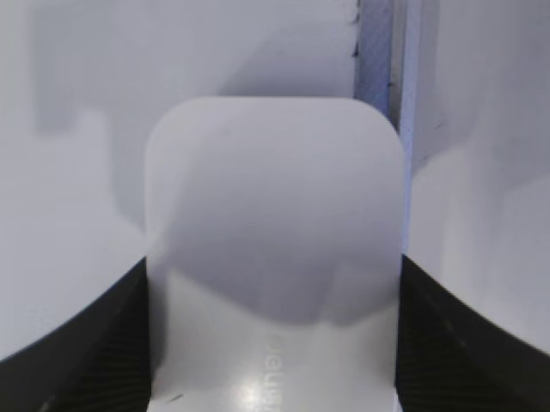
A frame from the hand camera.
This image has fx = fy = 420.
> Tell me how far into the scene pixel <182, 358> sits, measured from the camera. Use centimetres.
10.2 centimeters
> Between pixel <12, 278> and pixel <103, 378>, what's closest to the camera?
Pixel <103, 378>
> Depth reading at pixel <396, 166>, in centimetres?
10.0 centimeters
> Estimate depth: pixel <159, 93>. Use centimetres.
12.9 centimeters
> How far is pixel <112, 211> from where the picture was taken, in centimetres?
13.5 centimeters
> Give an estimate of the distance between pixel <182, 358> and pixel <159, 93>. Use centimetres.
7.6 centimeters
